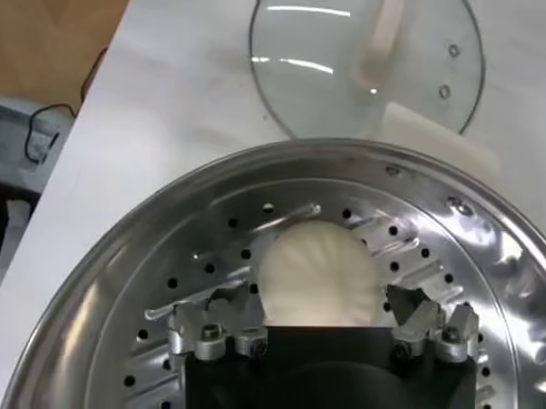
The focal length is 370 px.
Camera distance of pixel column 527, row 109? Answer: 42.6 centimetres
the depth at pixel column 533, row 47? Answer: 43.6 centimetres
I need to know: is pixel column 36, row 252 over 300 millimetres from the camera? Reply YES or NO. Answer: YES
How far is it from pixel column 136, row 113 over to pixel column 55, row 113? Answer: 69.4 centimetres
